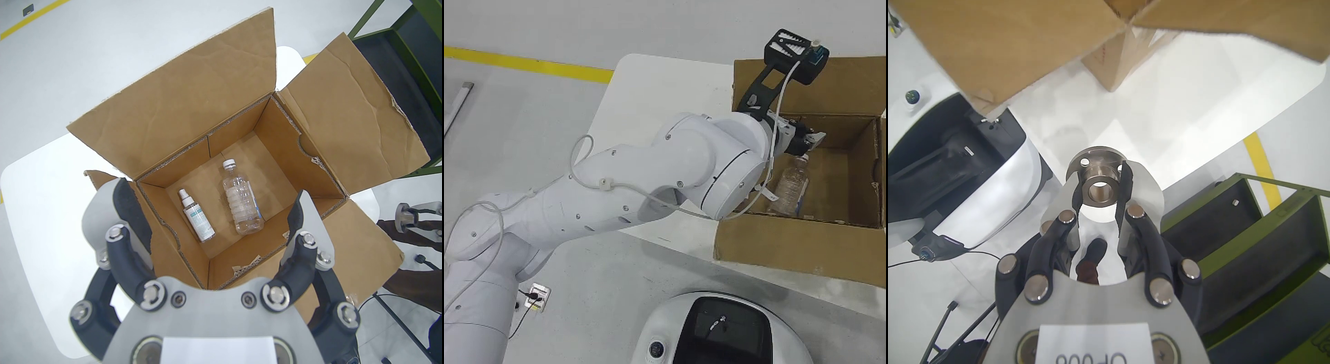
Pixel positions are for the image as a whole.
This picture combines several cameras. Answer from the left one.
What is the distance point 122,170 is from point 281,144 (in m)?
0.321

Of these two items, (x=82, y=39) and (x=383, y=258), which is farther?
(x=82, y=39)

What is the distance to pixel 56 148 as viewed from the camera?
0.441 metres

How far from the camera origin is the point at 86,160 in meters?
0.441

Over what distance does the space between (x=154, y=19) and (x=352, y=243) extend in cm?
175.4

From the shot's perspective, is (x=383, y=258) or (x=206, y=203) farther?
(x=206, y=203)

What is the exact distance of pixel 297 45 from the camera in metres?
1.173

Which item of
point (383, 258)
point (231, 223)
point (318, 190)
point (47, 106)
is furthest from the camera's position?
point (47, 106)

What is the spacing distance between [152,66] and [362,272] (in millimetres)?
1475

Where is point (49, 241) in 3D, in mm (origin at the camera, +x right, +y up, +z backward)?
(-451, -159, -417)

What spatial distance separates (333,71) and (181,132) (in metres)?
0.249

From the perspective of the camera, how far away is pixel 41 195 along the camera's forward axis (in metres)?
0.427

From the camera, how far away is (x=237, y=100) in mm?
271

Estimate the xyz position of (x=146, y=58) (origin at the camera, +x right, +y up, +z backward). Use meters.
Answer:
(-0.492, 0.889, -1.130)

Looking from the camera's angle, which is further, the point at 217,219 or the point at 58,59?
the point at 58,59

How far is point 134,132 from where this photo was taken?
0.226 m

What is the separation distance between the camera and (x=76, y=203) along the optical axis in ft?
1.407

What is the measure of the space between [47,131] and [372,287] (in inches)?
67.35

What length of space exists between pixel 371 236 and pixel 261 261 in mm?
182

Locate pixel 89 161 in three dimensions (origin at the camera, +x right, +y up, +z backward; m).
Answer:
(-0.346, 0.060, -0.440)

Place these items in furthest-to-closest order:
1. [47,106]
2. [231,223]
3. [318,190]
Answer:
1. [47,106]
2. [231,223]
3. [318,190]

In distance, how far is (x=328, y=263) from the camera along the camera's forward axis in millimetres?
79

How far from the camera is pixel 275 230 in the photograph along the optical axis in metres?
0.334
